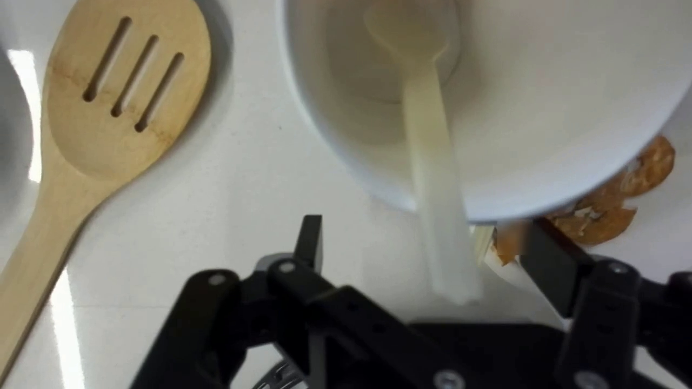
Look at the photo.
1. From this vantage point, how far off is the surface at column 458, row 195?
3.4 inches
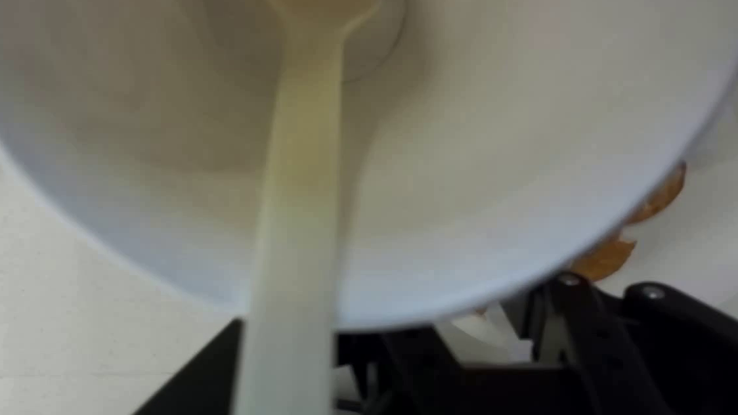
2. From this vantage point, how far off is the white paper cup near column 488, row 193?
3.0 inches
